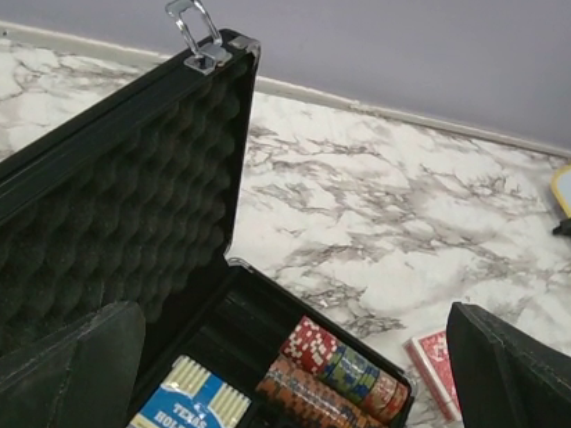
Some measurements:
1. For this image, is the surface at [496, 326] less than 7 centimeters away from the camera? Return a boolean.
False
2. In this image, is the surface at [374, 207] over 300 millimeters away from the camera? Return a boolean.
True
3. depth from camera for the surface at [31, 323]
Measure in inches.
Approximately 11.3 inches
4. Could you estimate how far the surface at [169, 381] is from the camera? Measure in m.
Approximately 0.411 meters
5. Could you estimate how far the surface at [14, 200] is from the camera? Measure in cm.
Approximately 22.4 centimeters
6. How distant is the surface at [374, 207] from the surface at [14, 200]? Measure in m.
Approximately 0.480 meters
